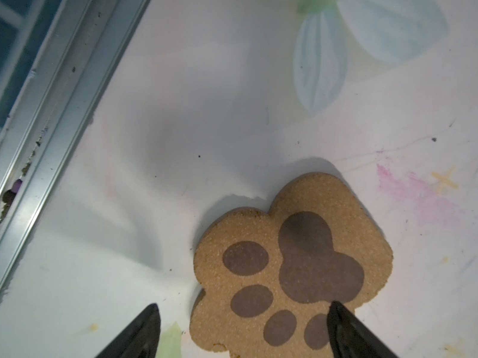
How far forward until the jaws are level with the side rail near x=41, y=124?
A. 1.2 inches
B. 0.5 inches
A.

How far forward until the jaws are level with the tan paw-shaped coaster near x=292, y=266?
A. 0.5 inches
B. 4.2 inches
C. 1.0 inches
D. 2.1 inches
C.

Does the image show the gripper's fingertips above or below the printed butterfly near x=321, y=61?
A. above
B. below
B.

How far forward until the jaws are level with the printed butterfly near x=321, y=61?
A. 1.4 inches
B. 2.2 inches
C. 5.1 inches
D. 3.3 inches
B.

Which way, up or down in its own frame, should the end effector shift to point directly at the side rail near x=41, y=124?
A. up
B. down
A.

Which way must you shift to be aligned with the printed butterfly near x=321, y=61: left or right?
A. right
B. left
A.

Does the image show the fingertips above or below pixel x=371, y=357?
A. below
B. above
B.

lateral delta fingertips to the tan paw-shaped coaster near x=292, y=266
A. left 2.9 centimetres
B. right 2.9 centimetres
B.

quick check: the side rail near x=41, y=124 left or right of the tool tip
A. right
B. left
B.

